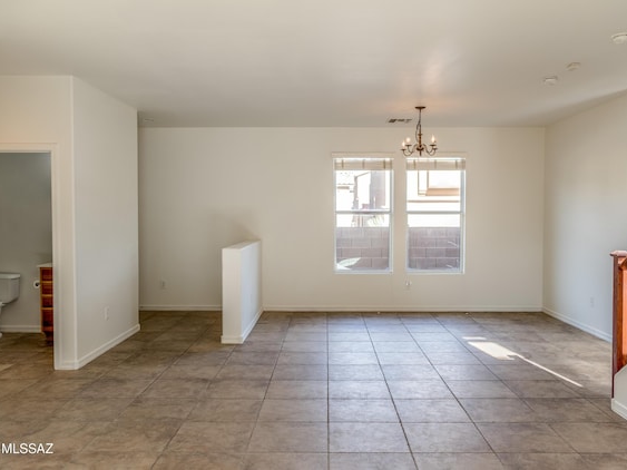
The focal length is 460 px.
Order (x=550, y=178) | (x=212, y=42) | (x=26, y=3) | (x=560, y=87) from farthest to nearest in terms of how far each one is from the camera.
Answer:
(x=550, y=178) > (x=560, y=87) > (x=212, y=42) > (x=26, y=3)

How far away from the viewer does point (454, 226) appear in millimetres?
6830

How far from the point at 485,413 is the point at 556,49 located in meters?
2.77

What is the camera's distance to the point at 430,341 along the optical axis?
17.0ft

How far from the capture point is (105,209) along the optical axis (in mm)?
4772

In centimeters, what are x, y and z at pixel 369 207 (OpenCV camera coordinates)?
(83, -41, 684)

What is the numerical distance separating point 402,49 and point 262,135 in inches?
138

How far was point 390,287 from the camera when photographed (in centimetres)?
679

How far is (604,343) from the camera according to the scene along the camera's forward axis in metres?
5.03

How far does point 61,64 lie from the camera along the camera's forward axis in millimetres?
3846

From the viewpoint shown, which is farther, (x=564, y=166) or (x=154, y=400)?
(x=564, y=166)

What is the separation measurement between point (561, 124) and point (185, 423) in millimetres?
5882

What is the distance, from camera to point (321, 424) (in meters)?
3.10

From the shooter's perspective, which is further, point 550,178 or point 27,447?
point 550,178

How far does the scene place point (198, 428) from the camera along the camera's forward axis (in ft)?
10.0

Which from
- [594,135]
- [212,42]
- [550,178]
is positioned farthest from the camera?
[550,178]

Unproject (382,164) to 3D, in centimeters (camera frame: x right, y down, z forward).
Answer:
(101, -104, 671)

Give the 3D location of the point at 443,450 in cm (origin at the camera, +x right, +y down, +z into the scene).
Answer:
(78, 129, 275)

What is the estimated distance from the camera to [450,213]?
6.80 m

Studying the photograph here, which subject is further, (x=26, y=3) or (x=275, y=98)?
(x=275, y=98)

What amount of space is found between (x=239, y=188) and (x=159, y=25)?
375 centimetres

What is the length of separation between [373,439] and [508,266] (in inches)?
184

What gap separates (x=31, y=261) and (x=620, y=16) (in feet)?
20.4
